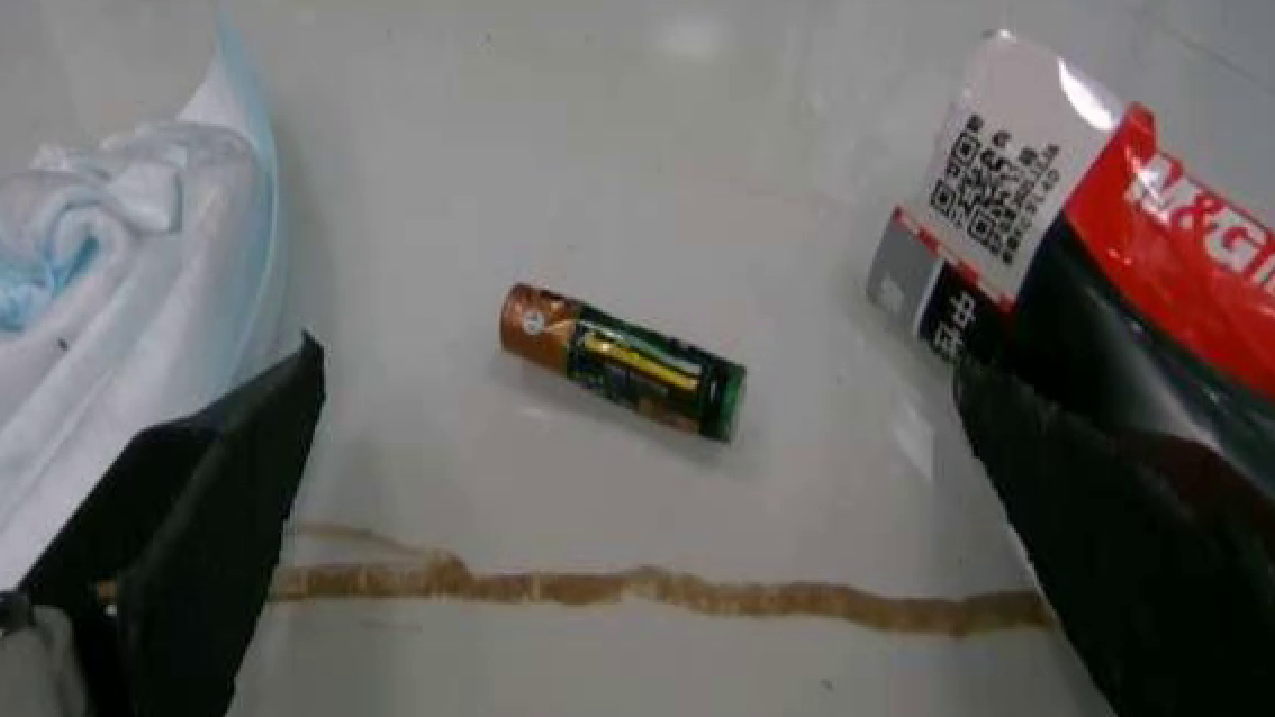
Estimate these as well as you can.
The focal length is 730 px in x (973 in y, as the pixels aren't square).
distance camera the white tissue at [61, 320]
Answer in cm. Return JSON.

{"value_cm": 13}

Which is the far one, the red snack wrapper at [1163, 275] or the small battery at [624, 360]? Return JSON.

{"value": "small battery"}

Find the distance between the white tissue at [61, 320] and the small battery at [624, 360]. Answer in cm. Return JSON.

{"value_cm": 10}

